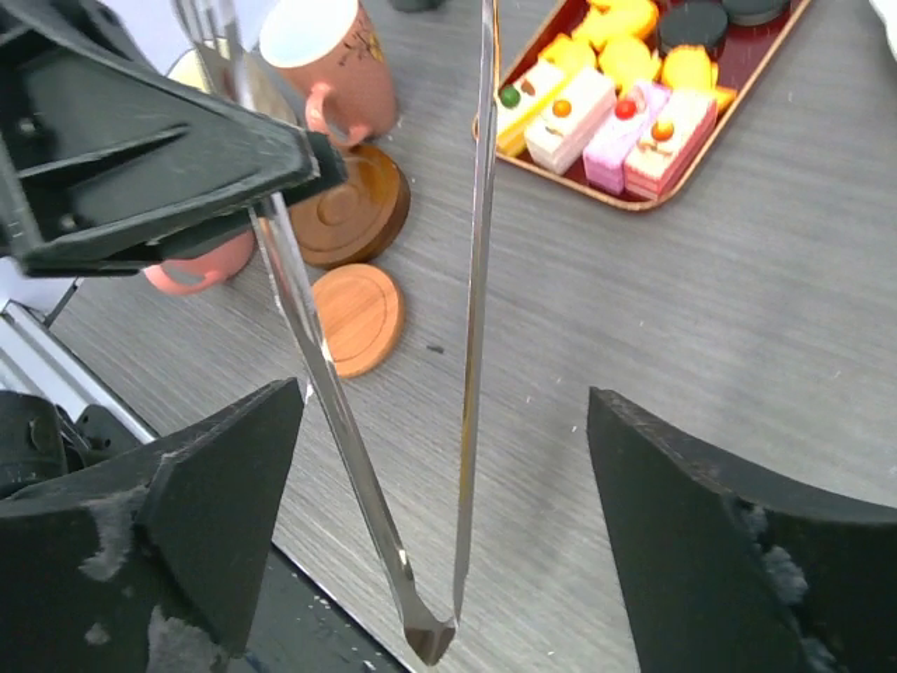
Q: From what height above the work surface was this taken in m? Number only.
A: 0.337
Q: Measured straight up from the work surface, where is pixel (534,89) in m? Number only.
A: 0.042
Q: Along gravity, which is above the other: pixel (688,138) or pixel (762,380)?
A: pixel (688,138)
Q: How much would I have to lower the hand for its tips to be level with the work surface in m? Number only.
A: 0.201
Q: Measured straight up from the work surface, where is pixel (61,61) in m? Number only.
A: 0.264
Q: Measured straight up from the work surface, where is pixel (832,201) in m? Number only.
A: 0.000
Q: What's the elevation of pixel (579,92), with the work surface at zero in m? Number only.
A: 0.039
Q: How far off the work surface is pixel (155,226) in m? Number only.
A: 0.236
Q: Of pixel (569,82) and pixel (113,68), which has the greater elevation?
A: pixel (113,68)
